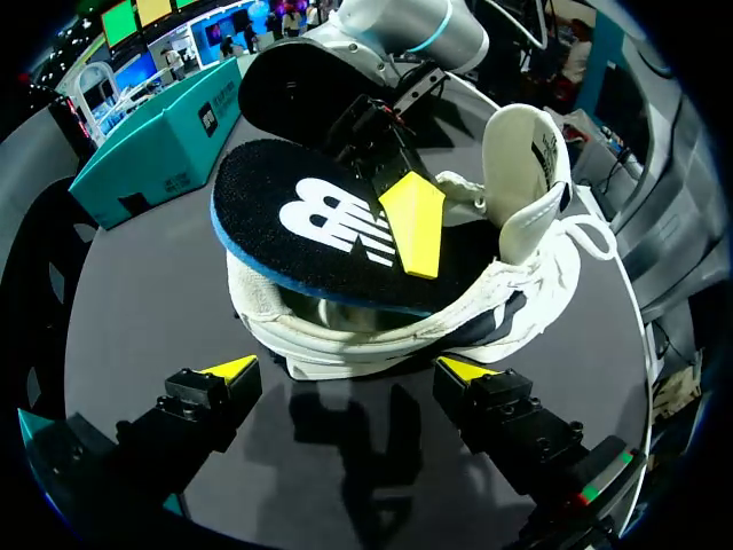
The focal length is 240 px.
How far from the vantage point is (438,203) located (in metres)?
0.10

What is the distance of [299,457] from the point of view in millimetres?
145

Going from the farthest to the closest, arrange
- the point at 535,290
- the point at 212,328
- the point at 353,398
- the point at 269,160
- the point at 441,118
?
the point at 441,118
the point at 212,328
the point at 353,398
the point at 535,290
the point at 269,160

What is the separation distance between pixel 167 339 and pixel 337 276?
24.2cm

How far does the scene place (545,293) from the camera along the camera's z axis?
0.454 ft

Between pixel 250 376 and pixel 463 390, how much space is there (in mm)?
86

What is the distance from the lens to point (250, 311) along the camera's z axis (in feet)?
0.33

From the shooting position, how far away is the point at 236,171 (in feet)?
0.19

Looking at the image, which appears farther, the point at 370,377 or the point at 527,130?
the point at 370,377

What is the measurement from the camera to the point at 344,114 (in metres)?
0.12

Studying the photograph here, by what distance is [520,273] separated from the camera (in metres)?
0.10

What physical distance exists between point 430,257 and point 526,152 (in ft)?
0.24

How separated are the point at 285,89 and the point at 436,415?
24.3 cm

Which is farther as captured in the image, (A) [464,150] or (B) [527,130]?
(A) [464,150]

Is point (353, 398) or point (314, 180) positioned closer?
point (314, 180)

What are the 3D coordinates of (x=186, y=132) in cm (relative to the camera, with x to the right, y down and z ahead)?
(-24.0, -19.8, 22.9)

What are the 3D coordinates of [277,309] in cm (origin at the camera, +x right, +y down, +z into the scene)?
(-3.6, 1.6, 10.3)

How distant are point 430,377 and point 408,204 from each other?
14.3 centimetres

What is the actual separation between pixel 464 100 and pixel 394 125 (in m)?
0.53

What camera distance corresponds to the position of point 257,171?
2.52 inches

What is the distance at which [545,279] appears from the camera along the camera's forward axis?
0.13 metres

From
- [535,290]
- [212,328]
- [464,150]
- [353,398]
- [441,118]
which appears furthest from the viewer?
[441,118]

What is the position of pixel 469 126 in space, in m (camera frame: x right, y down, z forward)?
(0.205, -0.275, 0.356)
